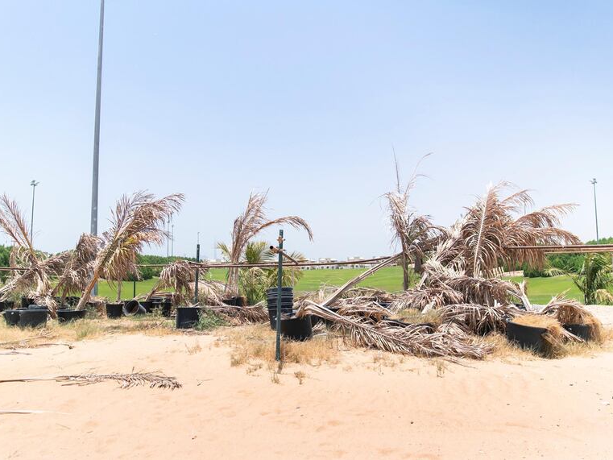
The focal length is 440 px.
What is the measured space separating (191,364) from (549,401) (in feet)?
14.0

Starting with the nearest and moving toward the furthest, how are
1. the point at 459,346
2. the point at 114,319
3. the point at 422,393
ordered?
the point at 422,393, the point at 459,346, the point at 114,319

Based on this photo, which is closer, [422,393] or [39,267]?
[422,393]

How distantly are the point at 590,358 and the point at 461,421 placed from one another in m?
3.53

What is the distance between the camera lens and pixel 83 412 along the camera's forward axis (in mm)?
4170

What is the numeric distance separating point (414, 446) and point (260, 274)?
10.5 metres

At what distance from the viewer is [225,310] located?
990 cm

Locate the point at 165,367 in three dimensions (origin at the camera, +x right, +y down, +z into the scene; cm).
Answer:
(-186, 182, 582)

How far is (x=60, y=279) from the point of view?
37.1 ft

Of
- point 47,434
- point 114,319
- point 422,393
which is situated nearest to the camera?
point 47,434

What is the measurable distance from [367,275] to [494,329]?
2.52 m

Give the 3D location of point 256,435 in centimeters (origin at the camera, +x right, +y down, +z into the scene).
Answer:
(-42, 173, 372)

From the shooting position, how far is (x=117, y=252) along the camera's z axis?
10.0 m

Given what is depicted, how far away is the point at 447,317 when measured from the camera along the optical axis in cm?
756

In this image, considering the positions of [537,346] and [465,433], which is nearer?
[465,433]

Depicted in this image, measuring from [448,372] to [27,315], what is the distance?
28.0ft

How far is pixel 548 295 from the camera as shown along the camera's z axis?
21.0 metres

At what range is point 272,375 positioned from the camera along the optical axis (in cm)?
537

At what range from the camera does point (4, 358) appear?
636 cm

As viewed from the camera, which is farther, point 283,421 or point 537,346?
point 537,346

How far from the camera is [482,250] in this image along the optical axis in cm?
891

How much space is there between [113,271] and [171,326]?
2.03m

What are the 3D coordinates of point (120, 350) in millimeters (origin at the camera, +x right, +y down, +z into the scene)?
(-2915, 1894, 6909)
